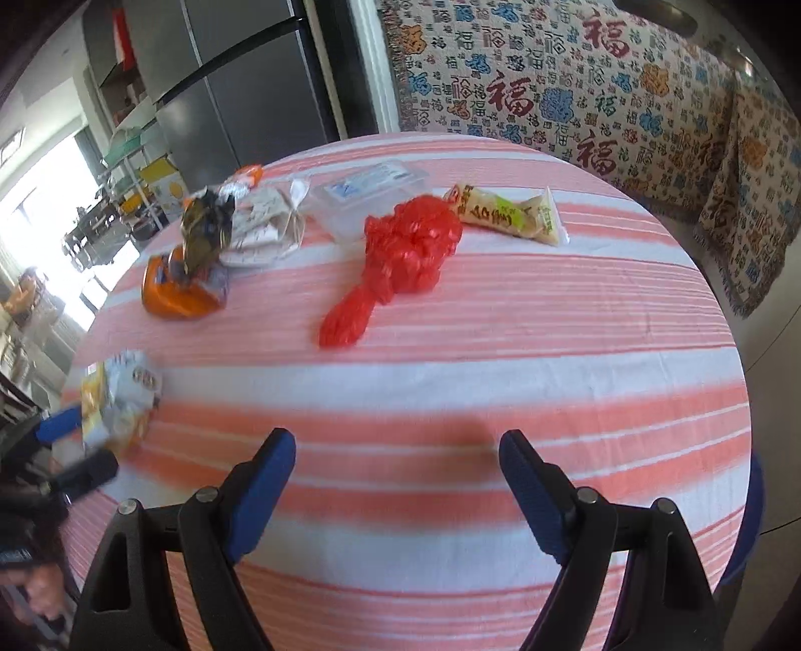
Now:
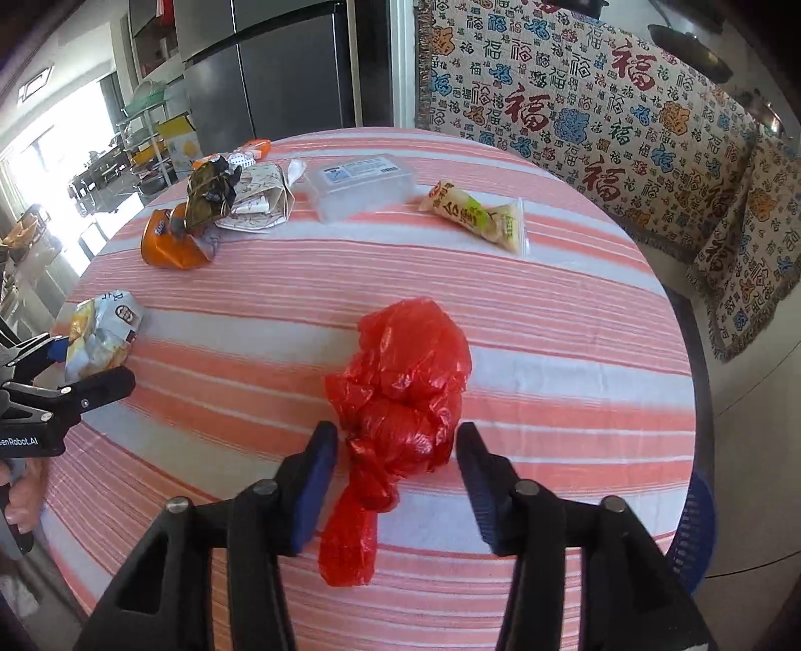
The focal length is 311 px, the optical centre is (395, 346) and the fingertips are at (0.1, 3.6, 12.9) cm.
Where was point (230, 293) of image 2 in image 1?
[251, 337]
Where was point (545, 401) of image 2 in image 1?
[621, 402]
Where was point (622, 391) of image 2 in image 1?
[683, 376]
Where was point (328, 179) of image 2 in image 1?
[337, 195]
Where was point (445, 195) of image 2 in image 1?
[468, 198]
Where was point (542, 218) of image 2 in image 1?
[565, 205]
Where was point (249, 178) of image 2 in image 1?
[249, 206]
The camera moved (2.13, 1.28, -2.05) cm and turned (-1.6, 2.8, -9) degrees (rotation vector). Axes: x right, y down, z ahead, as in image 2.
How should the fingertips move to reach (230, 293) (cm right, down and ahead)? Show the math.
Match in image 1: (251, 337)
Lens distortion: too large to triangulate
Depth by eye: about 20.0 cm
Right of the camera: about -12.0 cm
Down from the camera: about -3.9 cm
From the fingertips = (right, down, depth) - fingertips = (-12.0, -3.9, 20.0) - (0.1, 3.6, 12.9) = (-12.1, -7.5, 7.1) cm
Would the fingertips close on that exact spot? no
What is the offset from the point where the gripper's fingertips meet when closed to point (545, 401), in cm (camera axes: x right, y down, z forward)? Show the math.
Match in image 1: (621, 402)
Lens distortion: too large to triangulate
Depth by eye: about 15.2 cm
Right of the camera: about 8.1 cm
Down from the camera: about 3.0 cm
From the fingertips = (right, down, depth) - fingertips = (8.1, 3.0, 15.2) - (0.1, 3.6, 12.9) = (8.0, -0.6, 2.3) cm
Would the fingertips close on that exact spot? no
